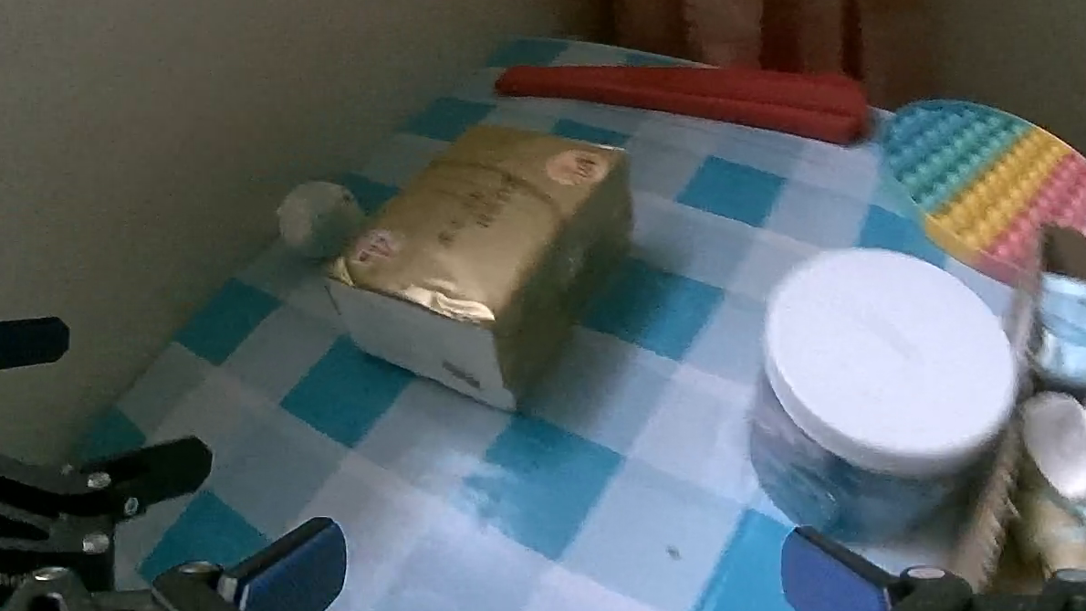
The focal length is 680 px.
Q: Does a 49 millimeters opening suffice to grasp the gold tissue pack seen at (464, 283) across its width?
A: No.
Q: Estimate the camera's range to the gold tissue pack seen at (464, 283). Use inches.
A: 10.7 inches.
